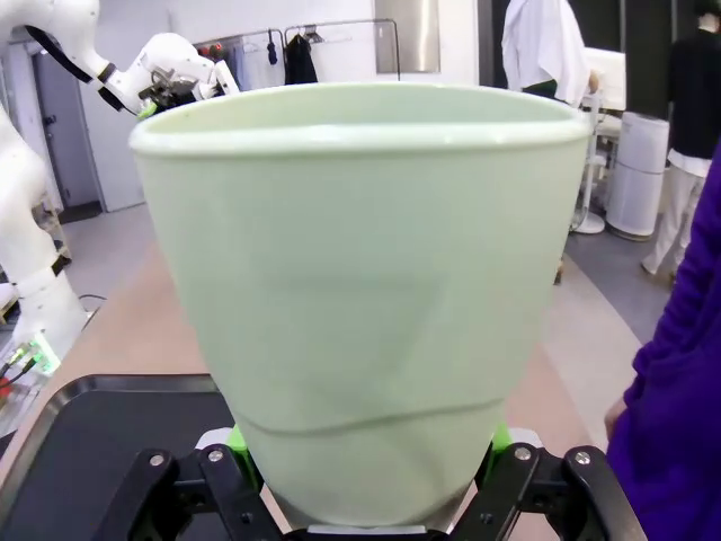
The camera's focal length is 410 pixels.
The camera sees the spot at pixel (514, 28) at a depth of 173.4 centimeters.
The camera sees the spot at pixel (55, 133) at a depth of 332.1 centimeters.
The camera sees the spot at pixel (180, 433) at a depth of 32.7 centimeters.
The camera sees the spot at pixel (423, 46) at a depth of 336.5 centimeters.
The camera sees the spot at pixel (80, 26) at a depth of 49.0 centimeters.
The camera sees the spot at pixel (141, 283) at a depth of 58.5 centimeters.
